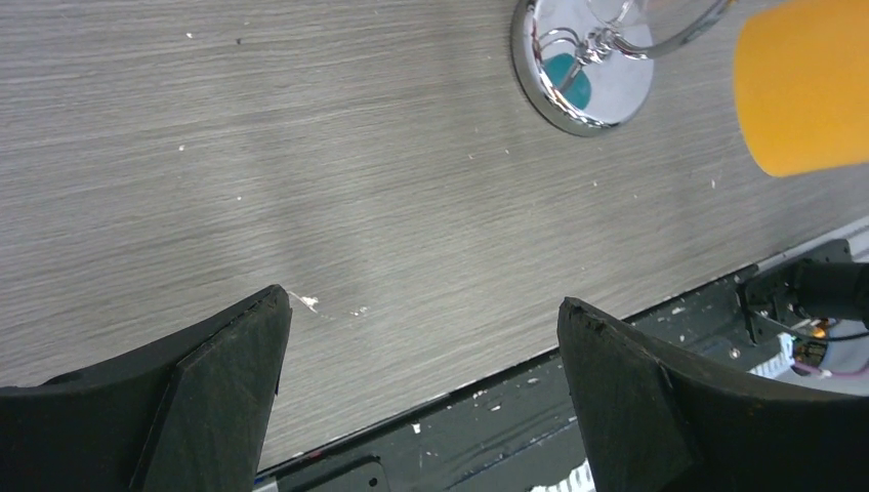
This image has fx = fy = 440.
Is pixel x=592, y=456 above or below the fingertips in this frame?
Below.
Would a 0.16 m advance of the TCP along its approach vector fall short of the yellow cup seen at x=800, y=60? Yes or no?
No.
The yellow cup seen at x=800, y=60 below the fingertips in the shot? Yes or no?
No.
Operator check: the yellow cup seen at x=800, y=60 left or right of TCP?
right
